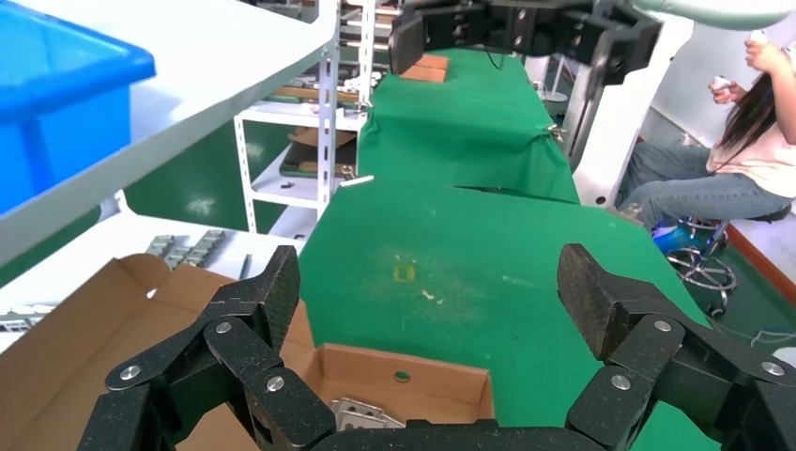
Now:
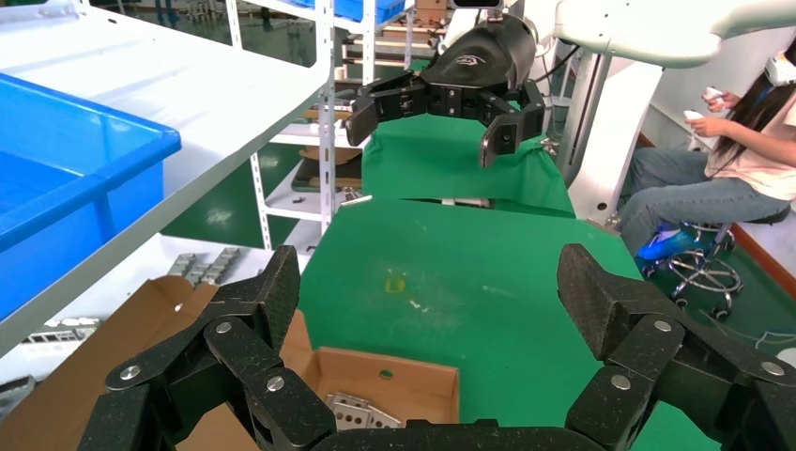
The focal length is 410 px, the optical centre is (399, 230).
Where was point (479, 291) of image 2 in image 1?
[499, 282]
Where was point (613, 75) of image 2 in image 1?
hidden
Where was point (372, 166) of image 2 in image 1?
[368, 149]
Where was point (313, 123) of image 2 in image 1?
[306, 103]
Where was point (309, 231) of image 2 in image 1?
[298, 218]
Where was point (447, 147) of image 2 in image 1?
[449, 130]
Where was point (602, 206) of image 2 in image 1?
[600, 200]
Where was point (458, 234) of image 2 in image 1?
[471, 219]
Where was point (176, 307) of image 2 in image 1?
[150, 293]
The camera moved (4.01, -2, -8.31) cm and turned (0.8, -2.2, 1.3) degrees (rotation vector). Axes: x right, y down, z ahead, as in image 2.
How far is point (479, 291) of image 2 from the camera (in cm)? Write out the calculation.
In image 1: (499, 282)
Lens distortion: small
Corrected for the turn = (499, 282) rotated by (-0.8, 2.2, -1.3) degrees = (517, 286)
Shift in x = 517 − 479 = 38 px
Pixels from centre = 517 − 399 = 118 px
Depth = (focal length × move right − pixels from centre × move ahead) / shift = (410 × 4.01 − 118 × (-8.31)) / 38 = (1644.1 − (-980.58)) / 38 = 2624.68 / 38 = 69.1 cm
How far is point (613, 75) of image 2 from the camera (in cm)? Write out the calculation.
In image 1: hidden, so can't triangulate
Depth ≈ 163.0 cm
